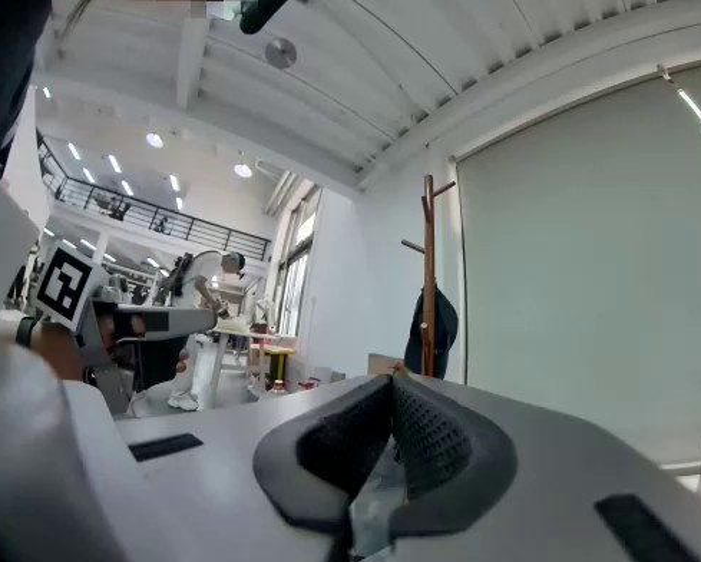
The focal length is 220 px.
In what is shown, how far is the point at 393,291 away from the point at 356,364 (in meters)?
0.790

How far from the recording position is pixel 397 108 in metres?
1.578

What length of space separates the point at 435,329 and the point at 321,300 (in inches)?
93.19

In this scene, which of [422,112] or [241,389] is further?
[241,389]

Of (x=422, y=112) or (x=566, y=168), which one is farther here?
(x=422, y=112)

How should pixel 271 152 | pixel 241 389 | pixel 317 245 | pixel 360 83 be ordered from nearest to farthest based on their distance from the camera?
pixel 360 83 < pixel 271 152 < pixel 241 389 < pixel 317 245

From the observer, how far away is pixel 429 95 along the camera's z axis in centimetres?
138.2

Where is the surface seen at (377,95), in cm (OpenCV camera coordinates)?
(17.5, -159.8, 149.3)

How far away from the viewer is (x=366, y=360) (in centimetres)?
184.7

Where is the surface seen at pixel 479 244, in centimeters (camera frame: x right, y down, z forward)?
(88.1, -24.6, 130.8)

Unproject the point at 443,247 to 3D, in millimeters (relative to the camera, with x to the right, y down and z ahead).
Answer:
(600, -216, 1306)

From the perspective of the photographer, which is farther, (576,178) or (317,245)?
(317,245)

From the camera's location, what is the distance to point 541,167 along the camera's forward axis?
3.156 feet

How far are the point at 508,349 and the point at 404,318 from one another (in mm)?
727

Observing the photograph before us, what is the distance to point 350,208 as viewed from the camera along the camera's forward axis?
270.4 cm

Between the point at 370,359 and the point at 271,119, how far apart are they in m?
2.476

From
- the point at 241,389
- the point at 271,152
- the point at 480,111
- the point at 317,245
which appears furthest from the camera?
the point at 317,245

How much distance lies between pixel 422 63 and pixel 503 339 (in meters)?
2.056

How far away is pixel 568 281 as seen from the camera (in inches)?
31.32

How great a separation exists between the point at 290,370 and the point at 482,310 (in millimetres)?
2543

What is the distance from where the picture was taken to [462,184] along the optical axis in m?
1.511

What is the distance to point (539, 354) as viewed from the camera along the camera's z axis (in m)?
0.870

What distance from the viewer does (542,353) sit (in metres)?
0.856
